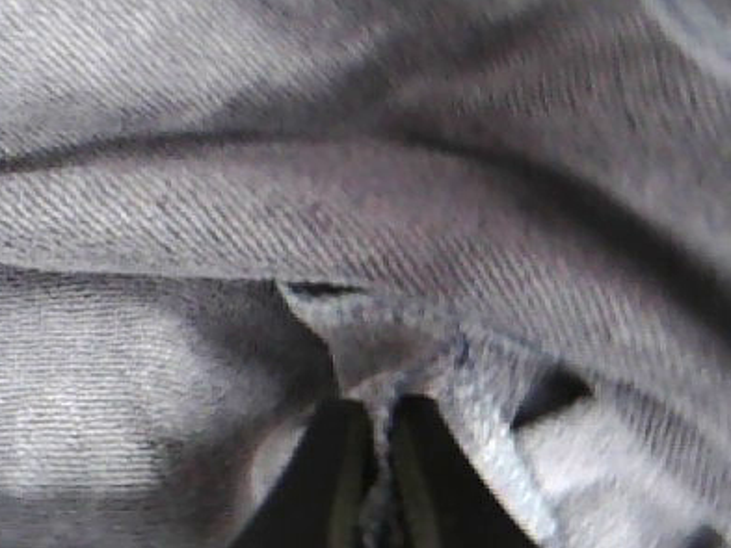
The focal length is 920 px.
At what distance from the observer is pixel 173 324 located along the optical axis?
0.174 metres

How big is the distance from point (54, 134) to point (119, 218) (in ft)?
0.071

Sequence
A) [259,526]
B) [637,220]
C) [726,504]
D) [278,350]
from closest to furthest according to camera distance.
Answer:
[259,526], [637,220], [726,504], [278,350]

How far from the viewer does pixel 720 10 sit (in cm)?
9.1

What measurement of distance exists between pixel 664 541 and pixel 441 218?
0.076m

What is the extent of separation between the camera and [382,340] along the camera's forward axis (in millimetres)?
155

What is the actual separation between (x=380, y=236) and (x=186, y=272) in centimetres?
3.2

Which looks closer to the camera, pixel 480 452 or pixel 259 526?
pixel 259 526

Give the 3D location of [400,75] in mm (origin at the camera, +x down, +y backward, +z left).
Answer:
(-33, -151, -6)

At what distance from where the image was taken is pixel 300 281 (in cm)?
14.3

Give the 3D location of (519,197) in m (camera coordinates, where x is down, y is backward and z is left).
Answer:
(-0.012, -0.140, -0.024)

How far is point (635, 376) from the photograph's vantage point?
0.136 meters

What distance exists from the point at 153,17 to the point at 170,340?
61 millimetres

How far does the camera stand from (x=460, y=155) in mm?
149

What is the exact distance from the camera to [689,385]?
0.133 meters

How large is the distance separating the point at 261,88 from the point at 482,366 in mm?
65

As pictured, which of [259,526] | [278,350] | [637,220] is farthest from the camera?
[278,350]

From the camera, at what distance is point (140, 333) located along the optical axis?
17.5cm

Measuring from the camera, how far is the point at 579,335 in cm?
13.4

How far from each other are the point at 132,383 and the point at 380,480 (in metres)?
0.080

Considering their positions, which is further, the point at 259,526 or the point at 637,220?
the point at 637,220

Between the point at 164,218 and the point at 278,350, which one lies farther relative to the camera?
the point at 278,350

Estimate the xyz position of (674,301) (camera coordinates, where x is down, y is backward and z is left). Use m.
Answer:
(0.004, -0.130, -0.044)
